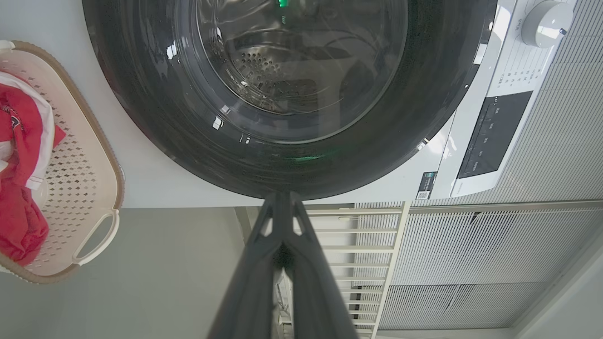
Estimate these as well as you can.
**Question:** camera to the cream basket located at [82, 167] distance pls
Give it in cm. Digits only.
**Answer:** 46.9

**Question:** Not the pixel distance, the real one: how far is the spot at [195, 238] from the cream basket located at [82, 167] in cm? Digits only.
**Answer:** 73.1

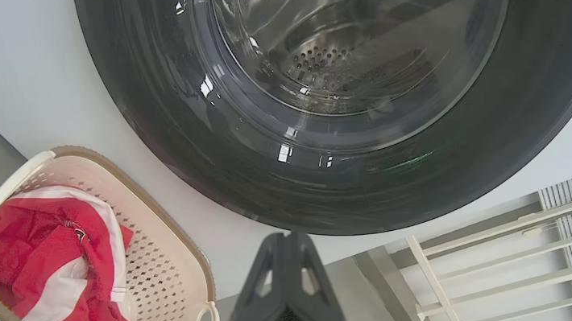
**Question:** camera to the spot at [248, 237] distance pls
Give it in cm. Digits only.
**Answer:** 57.5

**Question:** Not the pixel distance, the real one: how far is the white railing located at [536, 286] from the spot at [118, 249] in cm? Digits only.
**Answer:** 190.0

